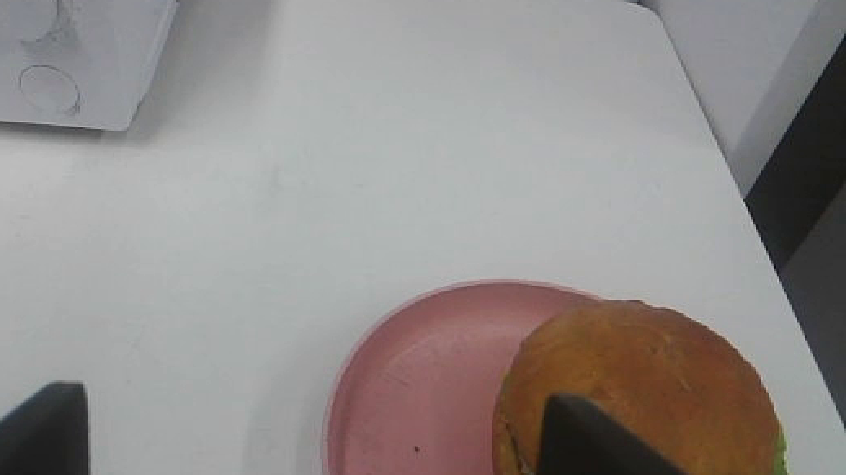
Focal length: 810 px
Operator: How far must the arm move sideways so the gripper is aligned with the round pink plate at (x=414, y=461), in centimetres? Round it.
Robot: 5 centimetres right
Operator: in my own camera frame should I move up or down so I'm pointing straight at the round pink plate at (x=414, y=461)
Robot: Down
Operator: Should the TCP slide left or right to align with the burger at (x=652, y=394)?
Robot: Right
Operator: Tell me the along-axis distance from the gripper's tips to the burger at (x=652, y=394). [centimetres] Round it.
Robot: 16 centimetres
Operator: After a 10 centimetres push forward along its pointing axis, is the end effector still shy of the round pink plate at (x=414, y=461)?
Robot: Yes
